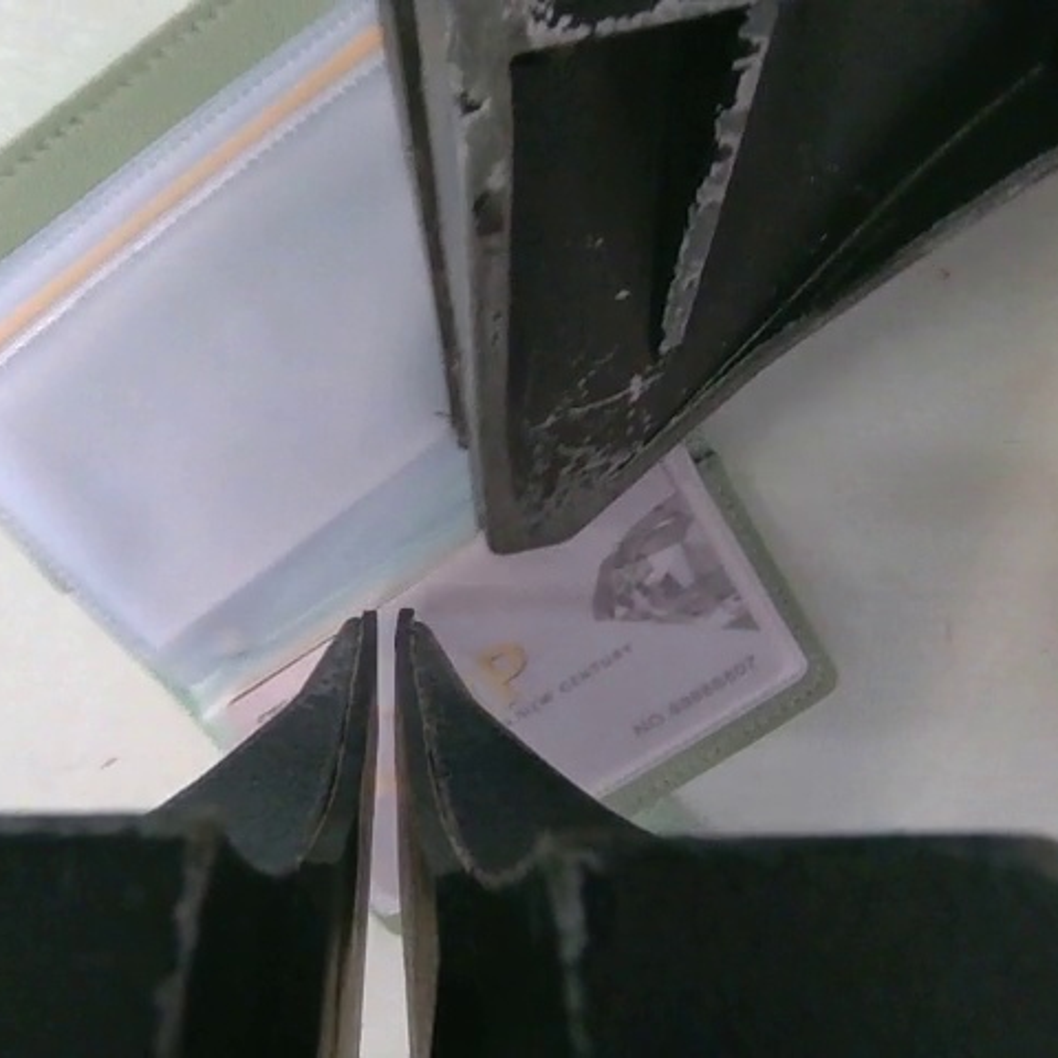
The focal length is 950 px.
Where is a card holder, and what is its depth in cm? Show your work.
Pixel: (168, 384)
Edges: (59, 118), (410, 578)
Size in pixels = sqrt((410 - 59)^2 + (578 - 118)^2) = 579 px
Actual size: about 8.8 cm
Distance = focal length * actual size / size in pixels = 950 * 8.8 / 579 = 14.4 cm
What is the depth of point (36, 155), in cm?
14.0
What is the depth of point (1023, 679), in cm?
19.3
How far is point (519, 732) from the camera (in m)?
0.172
